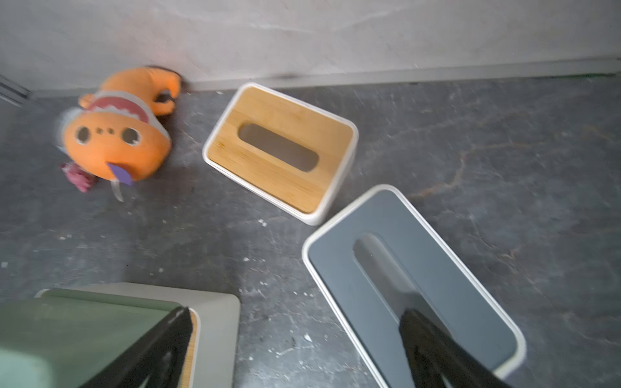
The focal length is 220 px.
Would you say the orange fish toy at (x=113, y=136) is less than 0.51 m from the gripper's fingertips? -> Yes.
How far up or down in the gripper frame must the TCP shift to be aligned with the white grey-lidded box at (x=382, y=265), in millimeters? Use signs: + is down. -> 70
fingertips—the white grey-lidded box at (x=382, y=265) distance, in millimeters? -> 150
